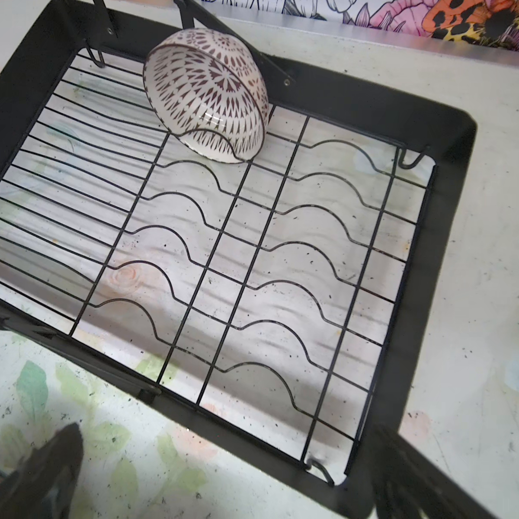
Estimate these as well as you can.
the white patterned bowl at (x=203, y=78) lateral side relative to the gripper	Left
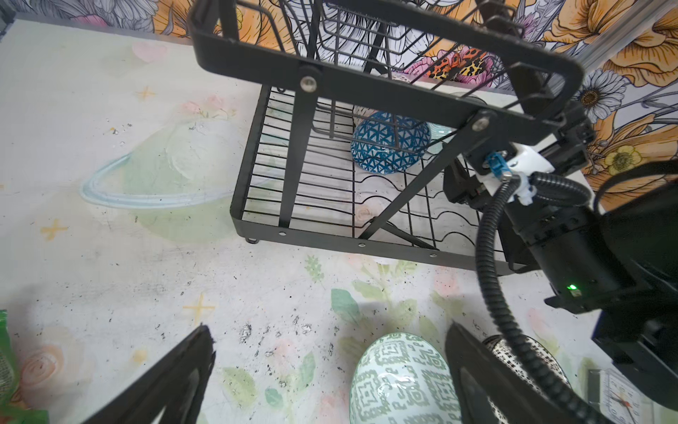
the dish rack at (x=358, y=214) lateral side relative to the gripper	Right
